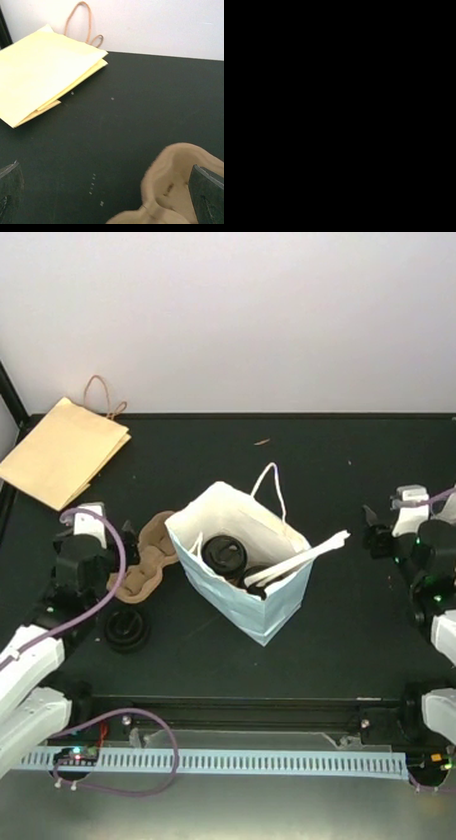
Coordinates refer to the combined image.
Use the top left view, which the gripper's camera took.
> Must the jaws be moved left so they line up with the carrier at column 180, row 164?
no
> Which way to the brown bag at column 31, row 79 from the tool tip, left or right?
left
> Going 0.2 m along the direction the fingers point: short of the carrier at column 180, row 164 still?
no
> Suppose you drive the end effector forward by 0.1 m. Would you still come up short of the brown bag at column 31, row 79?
yes
